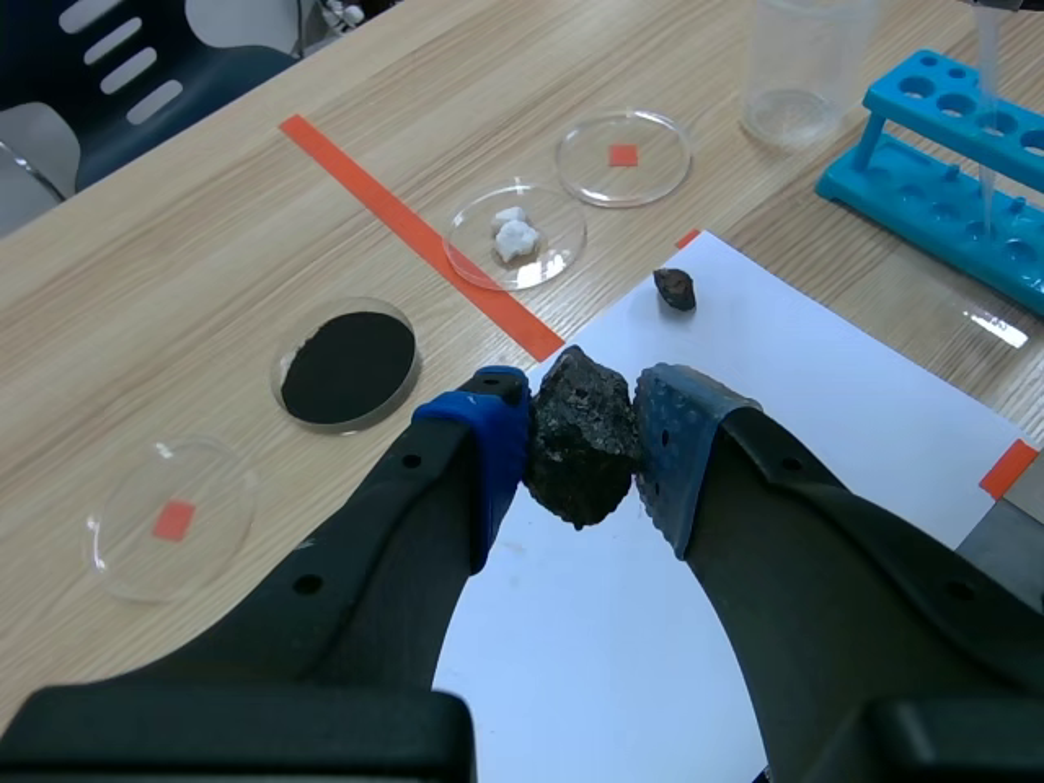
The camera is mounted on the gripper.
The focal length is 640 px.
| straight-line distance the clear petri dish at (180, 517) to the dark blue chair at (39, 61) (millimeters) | 902 |
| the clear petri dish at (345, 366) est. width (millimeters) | 89 |
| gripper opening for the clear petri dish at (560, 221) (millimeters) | 90 |
